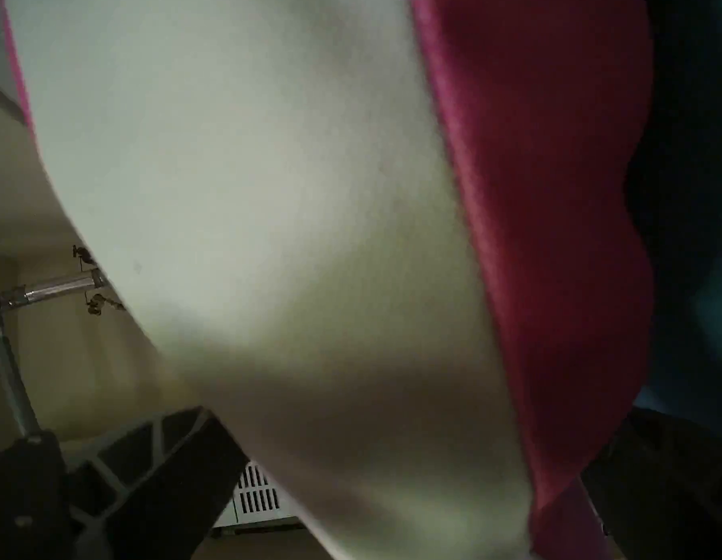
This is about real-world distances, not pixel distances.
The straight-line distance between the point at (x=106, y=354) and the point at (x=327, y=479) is 8.9 ft.
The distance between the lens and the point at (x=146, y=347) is 7.5 ft.
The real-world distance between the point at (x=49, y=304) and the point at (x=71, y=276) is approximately 1.9 ft.
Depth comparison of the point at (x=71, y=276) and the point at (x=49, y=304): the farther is the point at (x=49, y=304).
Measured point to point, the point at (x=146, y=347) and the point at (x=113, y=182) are 8.5 ft apart.
